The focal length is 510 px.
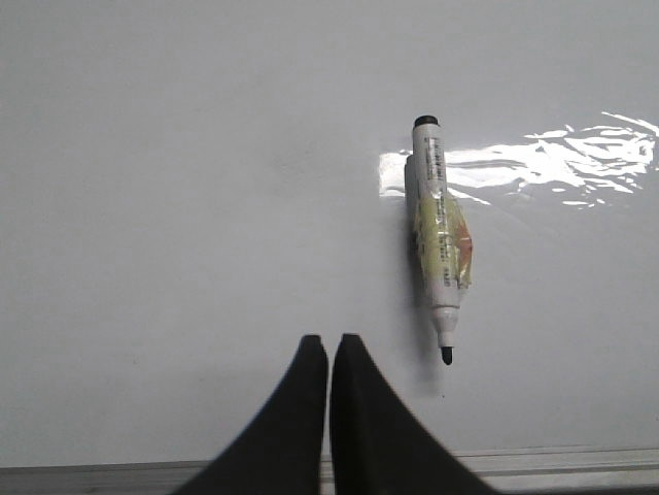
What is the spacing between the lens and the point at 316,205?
288mm

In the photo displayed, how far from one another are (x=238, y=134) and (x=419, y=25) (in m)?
0.14

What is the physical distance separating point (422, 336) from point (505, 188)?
0.319ft

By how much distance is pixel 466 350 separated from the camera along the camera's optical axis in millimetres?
256

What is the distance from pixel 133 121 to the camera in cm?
31.1

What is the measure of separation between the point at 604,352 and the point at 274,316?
167 millimetres

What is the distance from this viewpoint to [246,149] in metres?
0.30

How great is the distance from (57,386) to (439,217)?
20.9 centimetres

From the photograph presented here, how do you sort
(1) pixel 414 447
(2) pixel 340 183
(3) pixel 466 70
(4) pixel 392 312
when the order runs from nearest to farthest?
(1) pixel 414 447
(4) pixel 392 312
(2) pixel 340 183
(3) pixel 466 70

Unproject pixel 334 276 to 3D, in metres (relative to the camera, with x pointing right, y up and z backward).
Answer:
(0.002, -0.027, -0.272)

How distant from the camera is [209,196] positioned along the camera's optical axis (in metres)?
0.29

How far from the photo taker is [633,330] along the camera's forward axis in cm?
25.8

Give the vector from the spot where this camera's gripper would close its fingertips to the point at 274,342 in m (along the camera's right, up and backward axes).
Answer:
(-0.028, -0.026, -0.144)

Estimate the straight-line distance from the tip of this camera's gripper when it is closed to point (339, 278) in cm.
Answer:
15.6

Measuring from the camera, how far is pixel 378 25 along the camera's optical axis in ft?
1.09

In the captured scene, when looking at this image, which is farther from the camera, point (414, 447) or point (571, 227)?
point (571, 227)

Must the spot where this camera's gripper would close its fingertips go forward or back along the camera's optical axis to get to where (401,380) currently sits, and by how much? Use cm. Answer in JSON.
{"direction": "forward", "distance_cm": 13.6}

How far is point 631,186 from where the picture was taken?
0.29m

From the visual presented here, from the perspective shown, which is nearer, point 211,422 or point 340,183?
point 211,422

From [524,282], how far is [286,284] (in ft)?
0.41

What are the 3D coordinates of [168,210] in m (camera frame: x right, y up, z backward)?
(-0.092, 0.009, -0.289)

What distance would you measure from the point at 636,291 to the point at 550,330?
0.05 metres

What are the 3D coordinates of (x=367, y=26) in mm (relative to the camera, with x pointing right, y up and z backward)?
(24, 131, -333)

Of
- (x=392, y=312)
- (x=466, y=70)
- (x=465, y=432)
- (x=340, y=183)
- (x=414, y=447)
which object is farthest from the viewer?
(x=466, y=70)

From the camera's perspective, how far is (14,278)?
278mm

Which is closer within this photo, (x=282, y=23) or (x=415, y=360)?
(x=415, y=360)

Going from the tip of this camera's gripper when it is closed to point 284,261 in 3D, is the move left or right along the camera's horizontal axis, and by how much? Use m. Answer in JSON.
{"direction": "left", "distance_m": 0.025}
